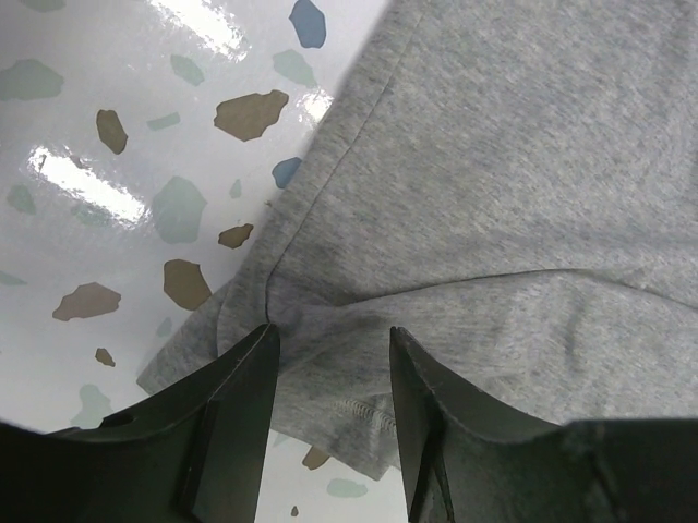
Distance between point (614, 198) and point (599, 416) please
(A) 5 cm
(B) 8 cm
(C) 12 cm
(C) 12 cm
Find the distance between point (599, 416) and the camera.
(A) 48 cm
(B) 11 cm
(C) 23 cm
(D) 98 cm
(C) 23 cm
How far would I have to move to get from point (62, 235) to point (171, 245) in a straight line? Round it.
3 cm.
